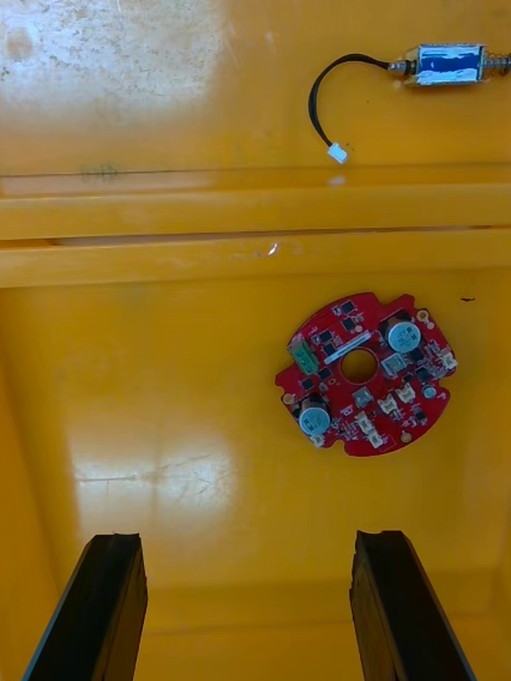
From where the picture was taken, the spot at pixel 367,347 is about 0.252m away.
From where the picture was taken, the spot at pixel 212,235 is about 0.172m away.
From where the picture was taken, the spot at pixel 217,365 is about 0.260m away.
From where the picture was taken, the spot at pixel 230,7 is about 0.198m away.
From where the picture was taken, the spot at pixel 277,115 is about 0.214m away.
